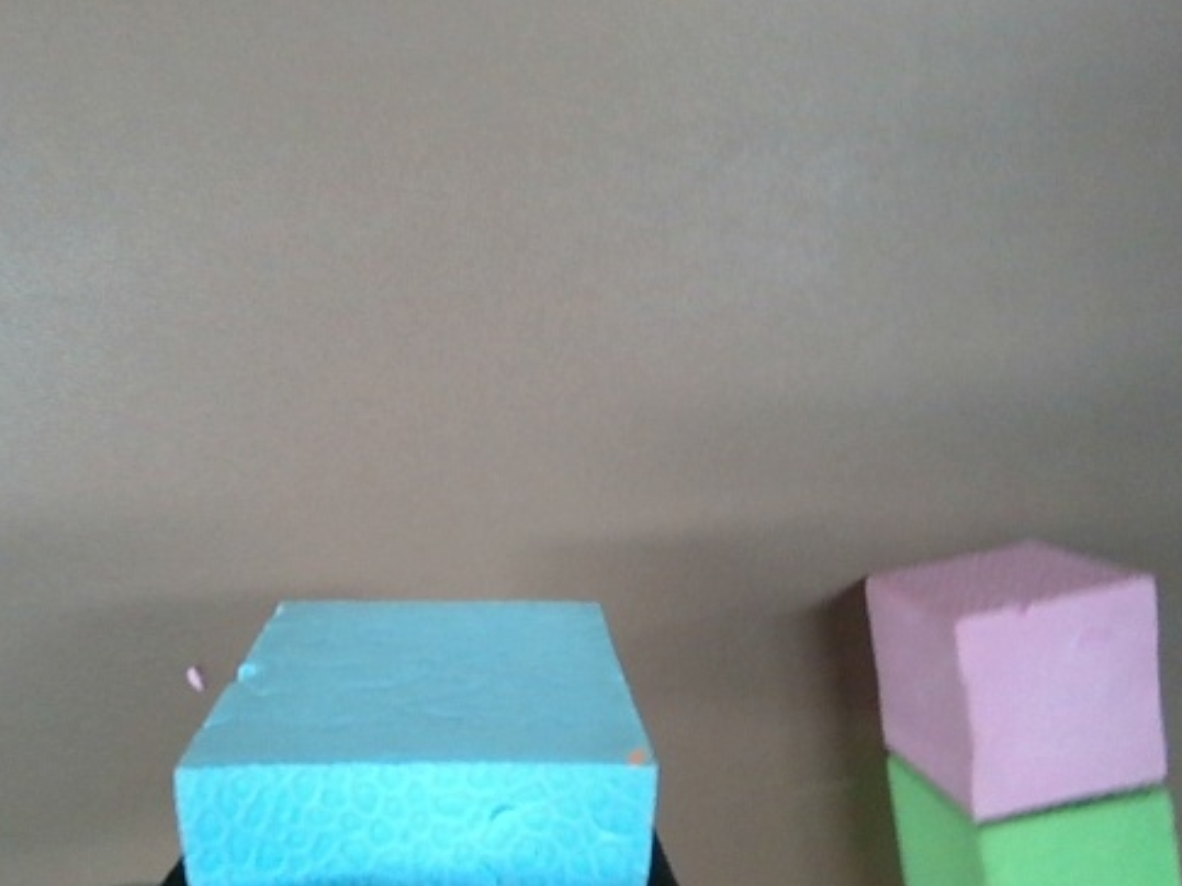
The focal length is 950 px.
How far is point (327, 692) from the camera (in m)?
0.13
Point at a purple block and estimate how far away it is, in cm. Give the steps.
Location: (1012, 648)
Edges: (881, 706), (1155, 651)
Size in pixels = √((1155 − 881)² + (706 − 651)²) = 279 px
Physical size ≈ 8.3 cm
Distance = focal length × physical size ÷ size in pixels = 950 × 8.3 ÷ 279 = 28.3 cm
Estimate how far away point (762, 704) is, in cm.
33.0
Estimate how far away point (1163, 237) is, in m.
0.31
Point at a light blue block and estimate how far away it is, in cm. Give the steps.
Location: (419, 782)
Edges: (183, 843), (650, 843)
Size in pixels = 650 − 183 = 467 px
Physical size ≈ 5.7 cm
Distance = focal length × physical size ÷ size in pixels = 950 × 5.7 ÷ 467 = 11.6 cm
